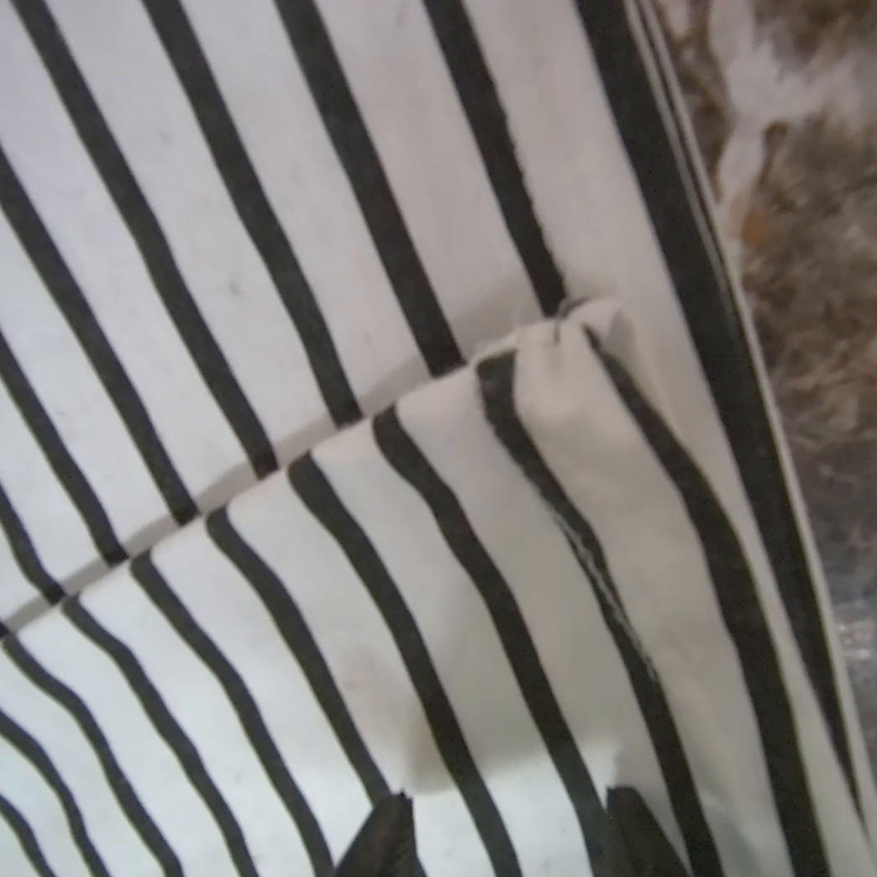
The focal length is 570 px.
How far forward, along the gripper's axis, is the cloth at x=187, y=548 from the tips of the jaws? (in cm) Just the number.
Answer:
2.5
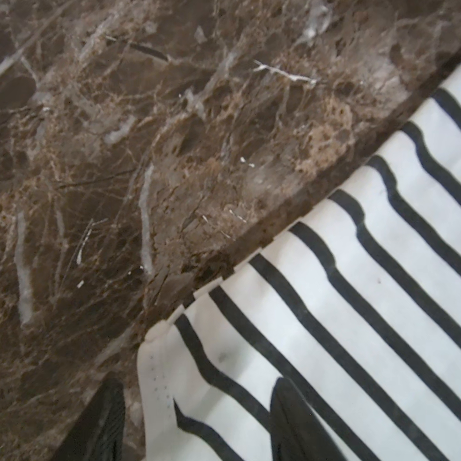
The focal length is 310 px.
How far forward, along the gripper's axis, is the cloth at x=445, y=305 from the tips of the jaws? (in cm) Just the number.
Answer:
3.0
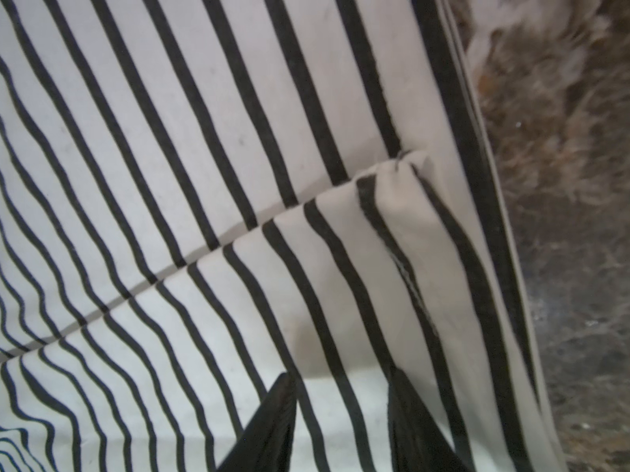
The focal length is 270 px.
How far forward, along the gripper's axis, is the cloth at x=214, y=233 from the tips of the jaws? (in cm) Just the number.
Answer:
2.6
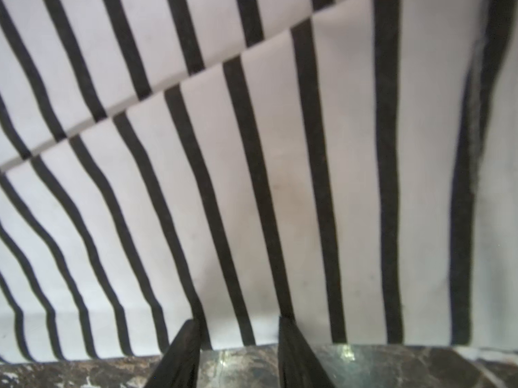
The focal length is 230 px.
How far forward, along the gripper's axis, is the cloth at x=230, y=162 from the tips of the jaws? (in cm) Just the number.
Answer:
1.2
